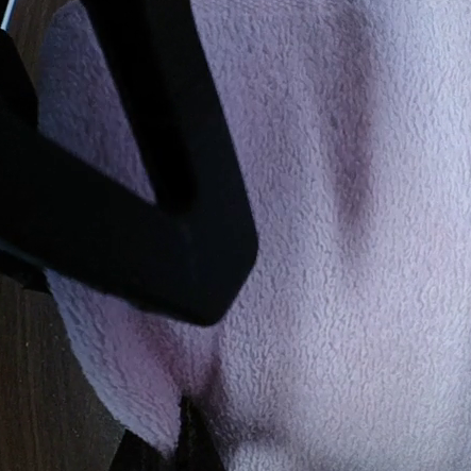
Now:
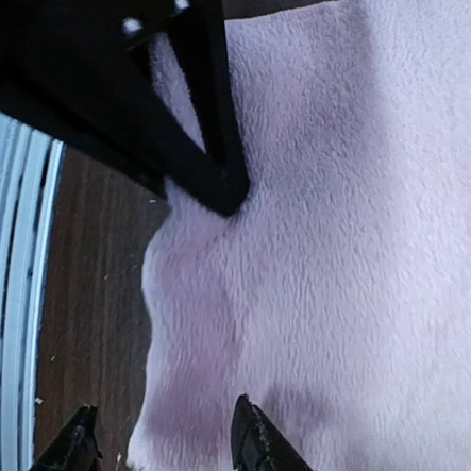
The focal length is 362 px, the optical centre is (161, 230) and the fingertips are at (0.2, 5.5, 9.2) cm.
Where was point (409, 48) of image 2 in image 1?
[423, 75]
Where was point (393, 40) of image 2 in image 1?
[403, 63]
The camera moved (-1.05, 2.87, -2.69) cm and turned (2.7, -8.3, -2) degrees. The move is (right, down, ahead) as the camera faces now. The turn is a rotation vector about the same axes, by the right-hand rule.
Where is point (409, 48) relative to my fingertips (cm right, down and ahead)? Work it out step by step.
In image 1: (423, 75)
Lens distortion: too large to triangulate
Depth by eye ≈ 9.2 cm
Right of the camera ≈ 8.5 cm
Down from the camera ≈ -6.2 cm
Offset = (right, down, depth) − fingertips = (8.5, -6.2, 9.2) − (0.2, 5.5, 9.2) = (8.3, -11.7, 0.0) cm
Between the fingers? no
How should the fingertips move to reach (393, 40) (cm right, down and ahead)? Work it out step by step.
In image 1: (403, 63)
Lens distortion: too large to triangulate
Depth by eye ≈ 9.6 cm
Right of the camera ≈ 8.1 cm
Down from the camera ≈ -6.6 cm
Offset = (right, down, depth) − fingertips = (8.1, -6.6, 9.6) − (0.2, 5.5, 9.2) = (7.9, -12.1, 0.4) cm
Between the fingers? no
